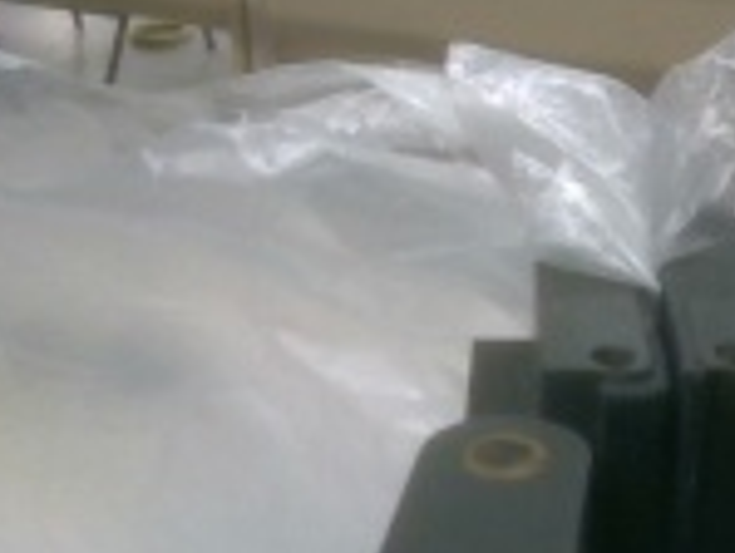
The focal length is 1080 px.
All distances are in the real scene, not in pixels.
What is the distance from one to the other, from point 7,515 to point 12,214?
4.6cm

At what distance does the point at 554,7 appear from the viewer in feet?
5.487

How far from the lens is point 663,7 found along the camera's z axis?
1.600 meters

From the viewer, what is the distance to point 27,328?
0.173m

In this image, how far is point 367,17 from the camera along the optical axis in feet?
5.962

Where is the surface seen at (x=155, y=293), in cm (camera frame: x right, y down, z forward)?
(-3.1, 0.2, 16.8)

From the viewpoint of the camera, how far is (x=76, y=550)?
173 millimetres

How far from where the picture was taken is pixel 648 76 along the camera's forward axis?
65.80 inches

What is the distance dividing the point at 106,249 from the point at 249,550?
1.97 inches

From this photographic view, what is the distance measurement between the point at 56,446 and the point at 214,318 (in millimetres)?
33

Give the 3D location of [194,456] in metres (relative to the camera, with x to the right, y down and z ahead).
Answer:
(-0.025, 0.026, 0.167)

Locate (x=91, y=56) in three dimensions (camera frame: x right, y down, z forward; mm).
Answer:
(-649, -531, 2674)

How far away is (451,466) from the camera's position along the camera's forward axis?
0.234 feet

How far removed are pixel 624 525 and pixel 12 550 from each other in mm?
123

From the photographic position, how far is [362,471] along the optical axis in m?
0.160

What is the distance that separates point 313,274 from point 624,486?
0.272ft

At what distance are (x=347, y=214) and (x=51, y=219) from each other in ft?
0.164

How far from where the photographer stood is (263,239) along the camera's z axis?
159 millimetres
